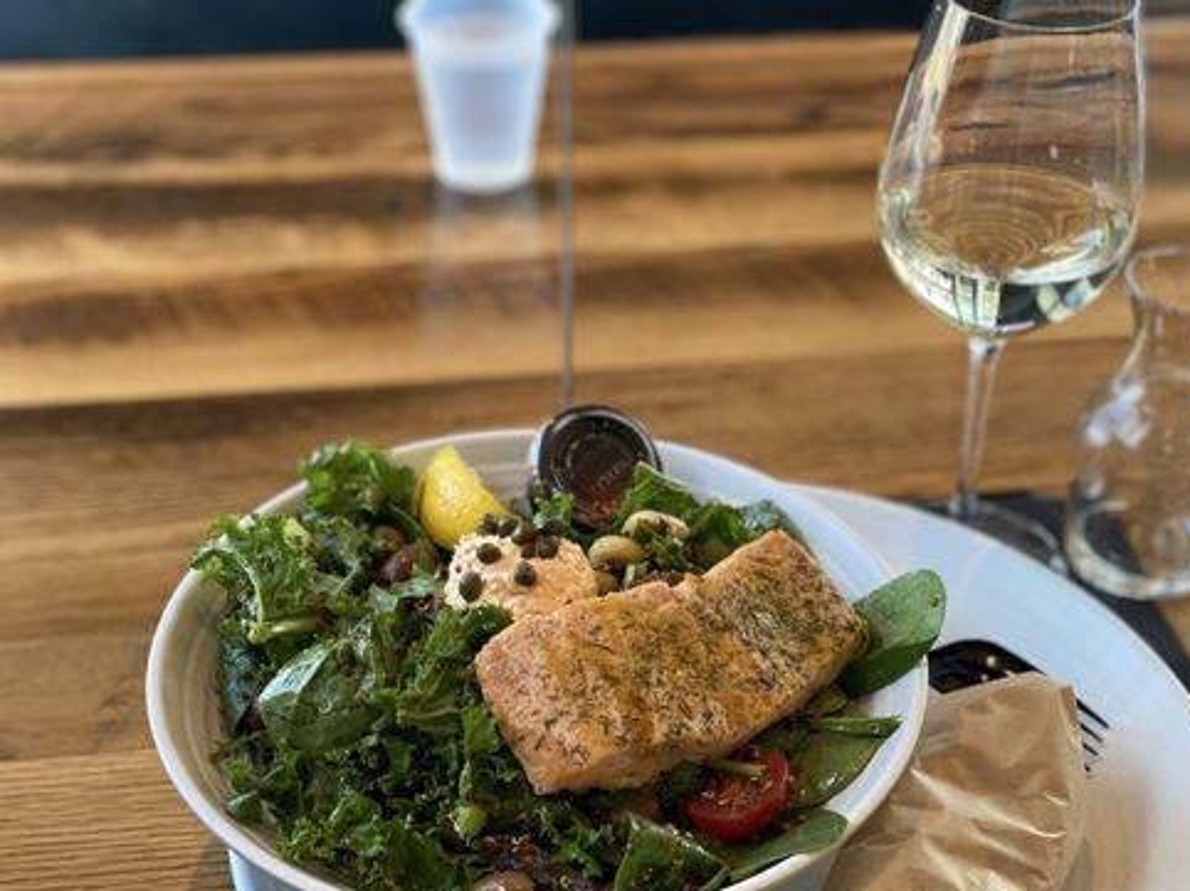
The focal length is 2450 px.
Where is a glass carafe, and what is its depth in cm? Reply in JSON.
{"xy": [1166, 430], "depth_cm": 85.8}
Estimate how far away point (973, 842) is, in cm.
66.5
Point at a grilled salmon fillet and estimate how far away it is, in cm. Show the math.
Location: (667, 667)
Edges: (499, 726), (850, 608)
Size in the image = √((850 - 499)² + (726 - 608)²) = 370 px
True size ≈ 9.9 cm
Depth = focal length · true size / size in the image = 2450 · 9.9 / 370 = 65.6 cm
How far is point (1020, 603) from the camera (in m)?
0.77
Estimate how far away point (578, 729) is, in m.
0.64
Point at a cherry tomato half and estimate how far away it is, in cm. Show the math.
Location: (741, 798)
Edges: (694, 825), (788, 766)
Size in the image = √((788 - 694)² + (825 - 766)²) = 111 px
True size ≈ 3.0 cm
Depth = focal length · true size / size in the image = 2450 · 3.0 / 111 = 66.2 cm
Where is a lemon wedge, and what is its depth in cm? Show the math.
Location: (453, 499)
Edges: (445, 447), (455, 544)
Size in the image = √((455 - 445)² + (544 - 447)²) = 98 px
True size ≈ 2.9 cm
Depth = focal length · true size / size in the image = 2450 · 2.9 / 98 = 72.5 cm
